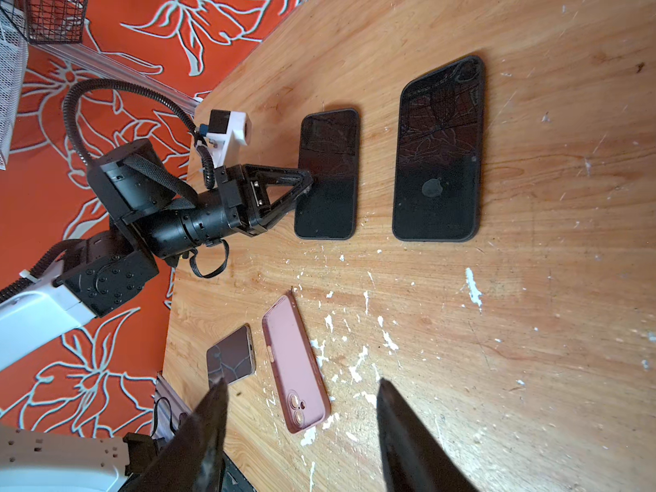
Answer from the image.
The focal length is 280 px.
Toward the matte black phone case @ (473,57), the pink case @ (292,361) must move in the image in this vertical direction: up.
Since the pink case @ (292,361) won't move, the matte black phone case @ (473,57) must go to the left in the image to meet it.
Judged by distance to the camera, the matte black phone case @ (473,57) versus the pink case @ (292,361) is closer.
